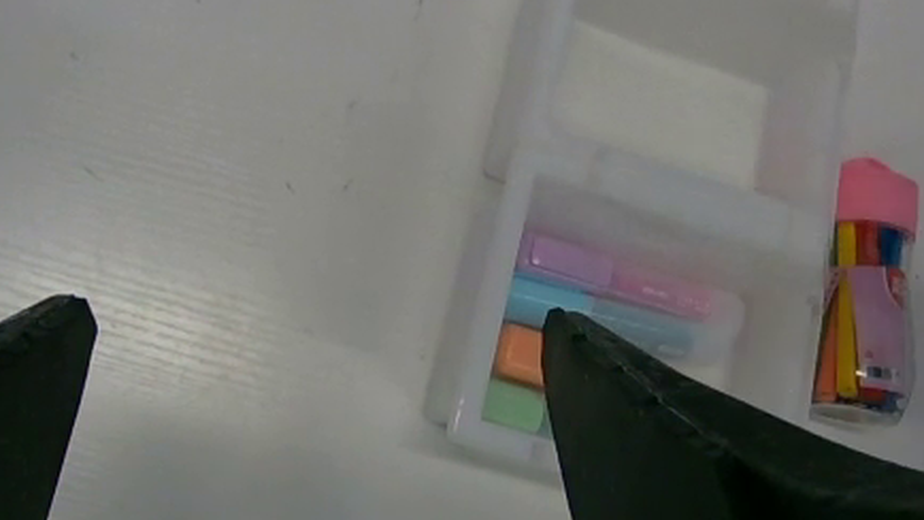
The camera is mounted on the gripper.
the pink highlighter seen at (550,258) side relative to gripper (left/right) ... right
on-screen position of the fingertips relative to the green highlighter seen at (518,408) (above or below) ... above
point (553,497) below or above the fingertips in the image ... below
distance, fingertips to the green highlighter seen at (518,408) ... 24.4 centimetres
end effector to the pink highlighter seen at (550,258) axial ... 15.3 centimetres
